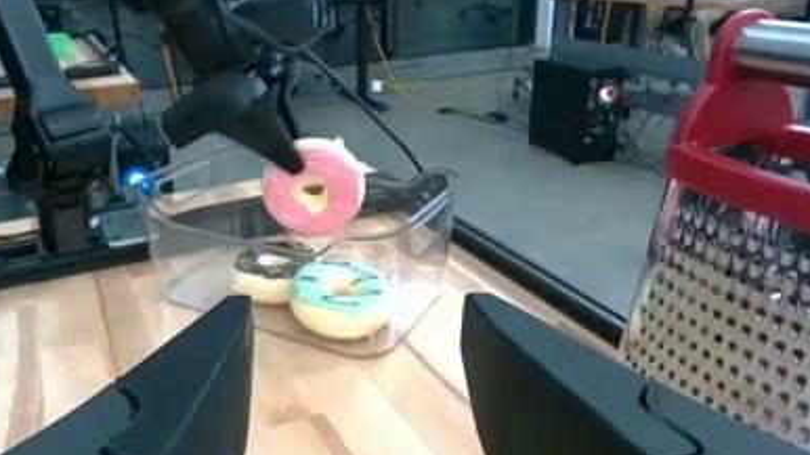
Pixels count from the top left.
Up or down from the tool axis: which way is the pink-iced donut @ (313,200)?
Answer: Down
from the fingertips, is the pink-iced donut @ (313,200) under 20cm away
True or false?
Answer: False
